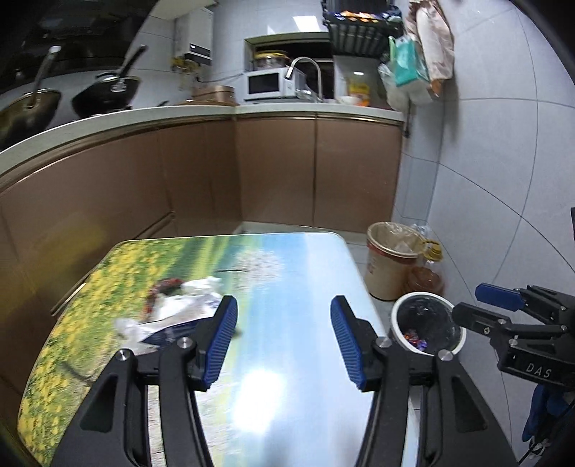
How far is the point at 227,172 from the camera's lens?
1.13 metres

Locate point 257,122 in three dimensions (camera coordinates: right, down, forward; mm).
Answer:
(-151, -653, 1077)

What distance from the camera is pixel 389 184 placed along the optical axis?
1.08 metres

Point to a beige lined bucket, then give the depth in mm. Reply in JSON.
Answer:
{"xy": [388, 262], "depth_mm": 803}

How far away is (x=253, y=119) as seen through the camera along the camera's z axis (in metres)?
1.07

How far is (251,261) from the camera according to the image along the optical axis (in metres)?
0.42

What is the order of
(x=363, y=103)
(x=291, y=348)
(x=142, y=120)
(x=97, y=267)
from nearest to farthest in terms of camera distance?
(x=291, y=348)
(x=97, y=267)
(x=142, y=120)
(x=363, y=103)

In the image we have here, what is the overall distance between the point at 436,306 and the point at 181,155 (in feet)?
3.43

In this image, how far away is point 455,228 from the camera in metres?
0.66

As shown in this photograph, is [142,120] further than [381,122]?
No

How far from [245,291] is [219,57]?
1.94 metres

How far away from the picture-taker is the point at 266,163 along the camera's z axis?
3.903ft

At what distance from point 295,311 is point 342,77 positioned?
166.3 cm

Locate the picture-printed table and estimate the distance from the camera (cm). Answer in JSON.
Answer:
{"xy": [288, 273], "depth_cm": 38.8}

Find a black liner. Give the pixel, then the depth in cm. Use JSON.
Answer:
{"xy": [428, 325], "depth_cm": 58.9}

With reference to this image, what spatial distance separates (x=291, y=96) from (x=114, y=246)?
150.8cm

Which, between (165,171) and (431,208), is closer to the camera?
(165,171)

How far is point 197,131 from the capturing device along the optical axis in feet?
2.62

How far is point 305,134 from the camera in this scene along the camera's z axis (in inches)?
41.60

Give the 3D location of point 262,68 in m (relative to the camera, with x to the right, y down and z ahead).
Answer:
(-0.175, -1.372, 1.342)
